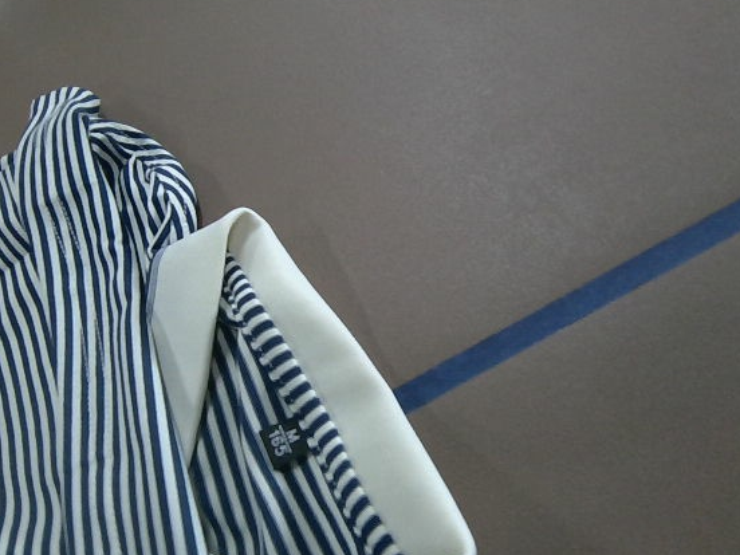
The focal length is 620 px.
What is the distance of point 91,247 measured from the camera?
27.1 cm

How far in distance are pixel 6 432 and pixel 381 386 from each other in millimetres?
158

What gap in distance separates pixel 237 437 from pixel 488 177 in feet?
0.43

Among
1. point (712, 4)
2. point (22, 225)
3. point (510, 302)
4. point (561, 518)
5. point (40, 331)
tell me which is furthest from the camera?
point (22, 225)

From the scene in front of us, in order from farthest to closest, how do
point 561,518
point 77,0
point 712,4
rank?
1. point 77,0
2. point 712,4
3. point 561,518

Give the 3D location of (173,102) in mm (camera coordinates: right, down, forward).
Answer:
(-100, -90, 319)

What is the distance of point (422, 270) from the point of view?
228mm

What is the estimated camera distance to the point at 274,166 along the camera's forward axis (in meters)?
0.28

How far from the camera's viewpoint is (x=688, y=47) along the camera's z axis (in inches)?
9.31

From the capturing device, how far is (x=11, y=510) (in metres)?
0.23

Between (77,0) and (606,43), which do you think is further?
(77,0)

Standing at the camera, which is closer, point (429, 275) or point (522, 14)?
point (429, 275)

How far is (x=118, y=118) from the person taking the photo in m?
0.33

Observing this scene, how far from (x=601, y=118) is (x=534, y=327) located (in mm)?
89

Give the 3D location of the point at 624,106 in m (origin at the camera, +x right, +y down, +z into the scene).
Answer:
(0.096, -0.065, 0.233)

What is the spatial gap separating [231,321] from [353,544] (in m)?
0.09

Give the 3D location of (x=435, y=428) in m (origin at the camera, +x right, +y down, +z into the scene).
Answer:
(0.021, 0.049, 0.199)

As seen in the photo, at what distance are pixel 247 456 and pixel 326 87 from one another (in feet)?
0.56

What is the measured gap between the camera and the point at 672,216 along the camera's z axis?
0.678 ft

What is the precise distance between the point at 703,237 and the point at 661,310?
0.03 metres

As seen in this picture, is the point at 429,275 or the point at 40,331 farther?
the point at 40,331

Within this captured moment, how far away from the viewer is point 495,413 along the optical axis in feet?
0.64

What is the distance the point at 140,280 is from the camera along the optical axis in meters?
0.26
